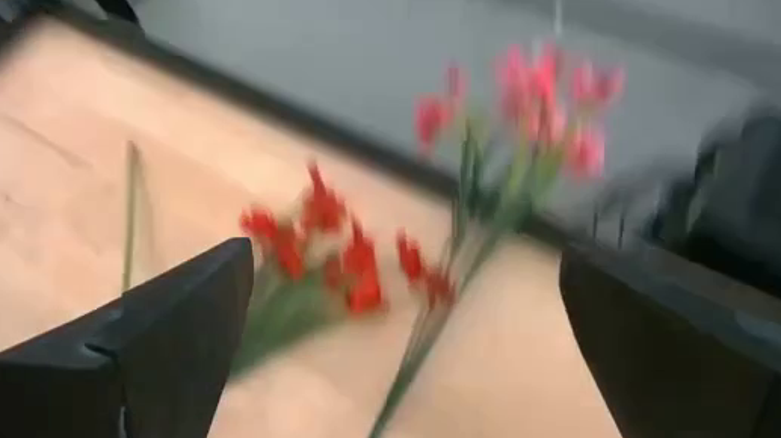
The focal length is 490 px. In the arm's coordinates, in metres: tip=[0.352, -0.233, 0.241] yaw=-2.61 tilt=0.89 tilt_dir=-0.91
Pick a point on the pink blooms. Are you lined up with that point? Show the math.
Pink blooms: pixel (544, 103)
Going straight down, the gripper lands at: (441, 383)
Gap right in the image: about 0.092 m
Gap up in the image: about 0.187 m
Image right, in the arm's axes = (cos(yaw), sin(yaw)) = (cos(-2.61), sin(-2.61)) = (-0.862, -0.507)
Image up, in the arm's axes = (-sin(yaw), cos(yaw)) = (0.507, -0.862)
Move = gap right * image right + gap up * image up = 0.092 * (-0.862, -0.507) + 0.187 * (0.507, -0.862) = (0.016, -0.208) m
New position = tip + move = (0.352, -0.233) + (0.016, -0.208) = (0.368, -0.441) m
Length of the move = sqrt(0.016^2 + (-0.208)^2) = 0.209 m
Lined up (within 0.02 m)? 0.209 >= 0.02, so no
